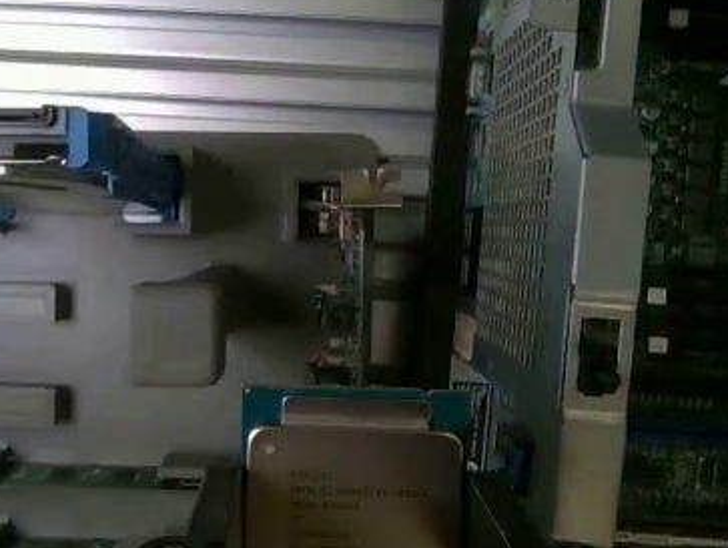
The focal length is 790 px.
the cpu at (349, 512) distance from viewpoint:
0.141 m
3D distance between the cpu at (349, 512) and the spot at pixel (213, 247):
0.232 m
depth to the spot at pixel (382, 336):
0.371 m
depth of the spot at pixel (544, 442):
0.215 m
